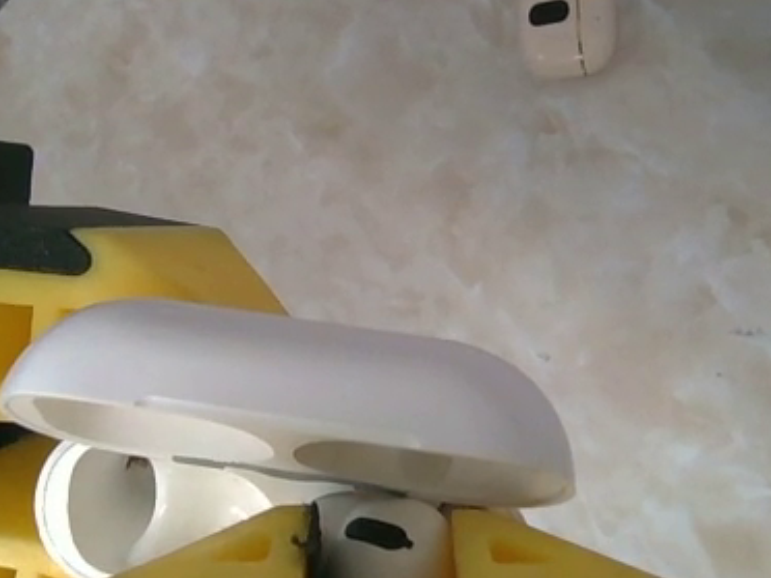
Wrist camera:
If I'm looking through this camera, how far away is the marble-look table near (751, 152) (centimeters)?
Its depth is about 35cm.
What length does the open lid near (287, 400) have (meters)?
Estimated 0.05m.
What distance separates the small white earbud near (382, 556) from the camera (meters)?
I'd estimate 0.09m.
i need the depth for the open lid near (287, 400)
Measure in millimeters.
Around 77mm.
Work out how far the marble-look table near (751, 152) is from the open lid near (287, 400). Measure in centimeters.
Straight line: 33cm.
